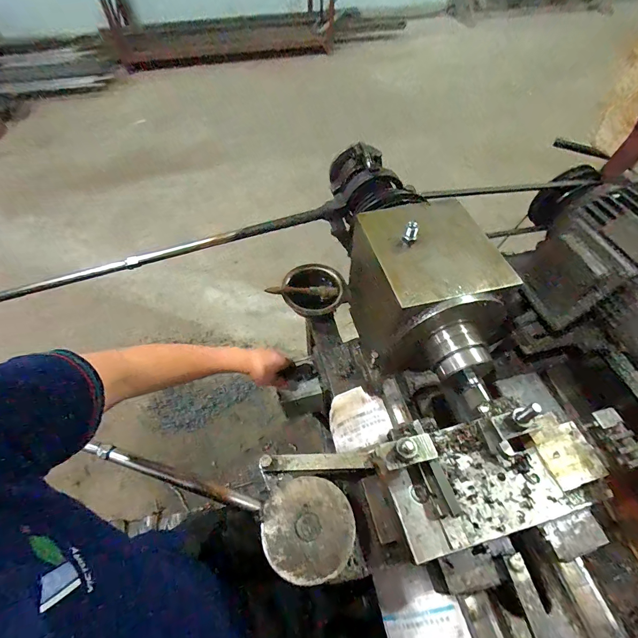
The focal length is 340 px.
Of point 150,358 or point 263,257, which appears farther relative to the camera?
point 263,257

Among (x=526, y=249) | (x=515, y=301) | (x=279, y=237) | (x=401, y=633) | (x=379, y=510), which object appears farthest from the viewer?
(x=279, y=237)

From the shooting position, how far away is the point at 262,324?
1.629m

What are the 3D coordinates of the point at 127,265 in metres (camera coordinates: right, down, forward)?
(-0.328, -0.092, 0.587)

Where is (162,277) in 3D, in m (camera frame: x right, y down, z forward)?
(-0.781, -0.208, 1.712)

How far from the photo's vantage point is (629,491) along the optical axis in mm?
470

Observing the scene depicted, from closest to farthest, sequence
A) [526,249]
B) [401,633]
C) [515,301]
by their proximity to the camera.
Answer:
[401,633]
[515,301]
[526,249]

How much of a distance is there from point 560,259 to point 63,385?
660 millimetres

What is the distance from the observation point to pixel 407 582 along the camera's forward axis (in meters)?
0.455

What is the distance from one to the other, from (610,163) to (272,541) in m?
0.940

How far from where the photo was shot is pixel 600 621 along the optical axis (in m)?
0.362

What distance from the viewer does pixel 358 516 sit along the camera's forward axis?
39.5 centimetres

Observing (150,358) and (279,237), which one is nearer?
(150,358)

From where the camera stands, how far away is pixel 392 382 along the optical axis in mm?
511

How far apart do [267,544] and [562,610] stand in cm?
33.7

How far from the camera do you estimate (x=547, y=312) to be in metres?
0.531

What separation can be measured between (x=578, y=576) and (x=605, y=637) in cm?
5.1

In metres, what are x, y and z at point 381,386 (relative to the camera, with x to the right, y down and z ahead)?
(0.095, 0.104, 0.524)

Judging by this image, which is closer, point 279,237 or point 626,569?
point 626,569

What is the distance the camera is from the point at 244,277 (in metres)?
1.778

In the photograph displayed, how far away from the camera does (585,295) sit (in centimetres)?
49.6

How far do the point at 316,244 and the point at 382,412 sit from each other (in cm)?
118.8

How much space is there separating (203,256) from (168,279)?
21.9 centimetres
